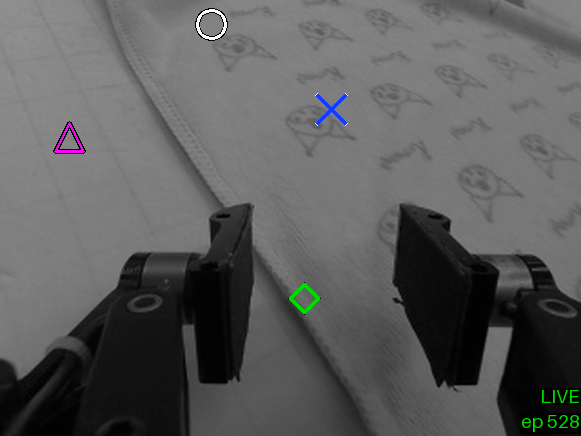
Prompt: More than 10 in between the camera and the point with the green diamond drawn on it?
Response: no

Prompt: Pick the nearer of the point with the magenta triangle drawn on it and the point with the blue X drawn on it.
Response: Closer: the point with the magenta triangle drawn on it

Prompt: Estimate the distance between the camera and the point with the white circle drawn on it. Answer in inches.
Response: It's about 7.8 in away.

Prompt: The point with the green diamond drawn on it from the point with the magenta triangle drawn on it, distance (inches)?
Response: 3.8 in or so.

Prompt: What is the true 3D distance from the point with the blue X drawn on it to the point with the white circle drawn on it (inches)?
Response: Estimated: 3.1 in.

